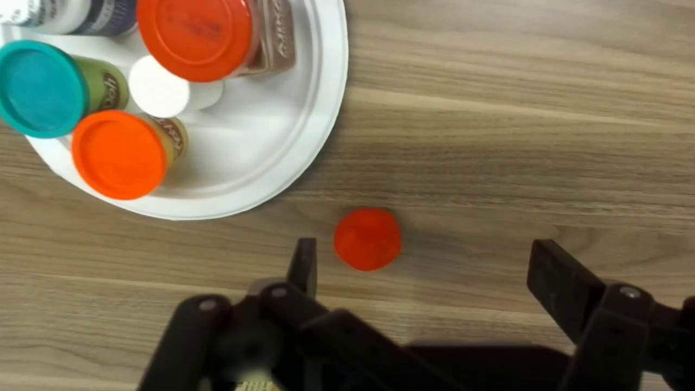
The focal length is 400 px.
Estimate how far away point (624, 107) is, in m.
0.260
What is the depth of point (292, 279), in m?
0.126
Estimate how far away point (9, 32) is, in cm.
23.6
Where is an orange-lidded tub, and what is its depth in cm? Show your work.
Position in the image: (119, 154)
Edge pixels: (122, 199), (133, 115)
Apparent span = √((133 - 122)² + (199 - 115)²) = 85 px
Actual span ≈ 5.0 cm
Depth = focal length × actual span / apparent span = 400 × 5.0 / 85 = 23.5 cm
